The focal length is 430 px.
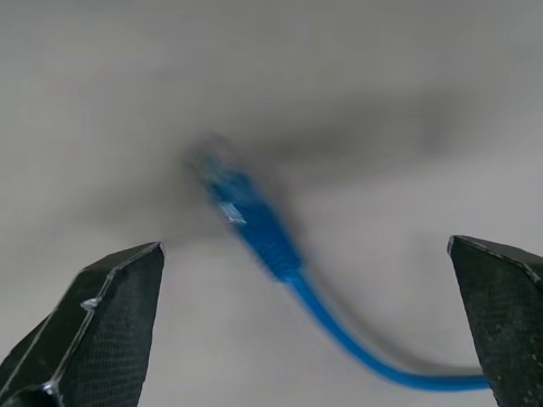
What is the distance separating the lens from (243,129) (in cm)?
10.7

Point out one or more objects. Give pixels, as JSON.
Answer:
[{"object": "blue cable", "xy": [258, 228]}]

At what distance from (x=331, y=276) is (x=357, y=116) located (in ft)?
0.15

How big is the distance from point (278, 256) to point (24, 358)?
6.6 cm

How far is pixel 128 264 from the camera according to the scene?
80mm

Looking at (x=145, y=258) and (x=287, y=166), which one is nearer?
(x=145, y=258)

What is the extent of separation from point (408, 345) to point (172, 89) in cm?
10.6

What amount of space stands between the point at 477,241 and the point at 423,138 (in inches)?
1.55

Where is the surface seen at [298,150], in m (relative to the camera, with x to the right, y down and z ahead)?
(0.007, -0.014, 0.112)

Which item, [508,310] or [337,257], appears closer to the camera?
[508,310]

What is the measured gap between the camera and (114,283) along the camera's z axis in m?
0.07

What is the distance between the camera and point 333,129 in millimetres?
114

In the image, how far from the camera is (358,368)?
5.25 inches

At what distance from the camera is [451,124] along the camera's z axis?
124 mm

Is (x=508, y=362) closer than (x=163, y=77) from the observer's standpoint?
Yes

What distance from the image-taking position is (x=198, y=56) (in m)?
0.10

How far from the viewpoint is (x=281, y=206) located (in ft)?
0.37

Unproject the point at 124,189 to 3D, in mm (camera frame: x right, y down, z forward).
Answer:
(-35, -3, 103)
